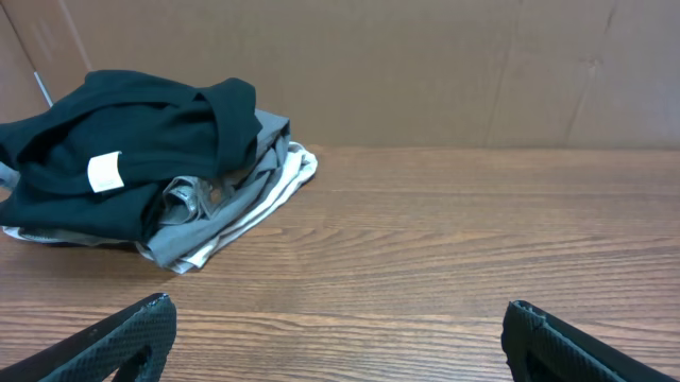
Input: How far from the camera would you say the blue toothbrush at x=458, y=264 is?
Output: no blue toothbrush visible
Input: Which is at a greater distance from the camera, the spot at x=197, y=136 or the spot at x=515, y=169?
Output: the spot at x=515, y=169
Input: Which is at less depth: the spot at x=220, y=118 or the brown cardboard wall at x=425, y=64?
Output: the spot at x=220, y=118
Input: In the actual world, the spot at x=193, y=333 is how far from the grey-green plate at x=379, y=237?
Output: grey-green plate not found
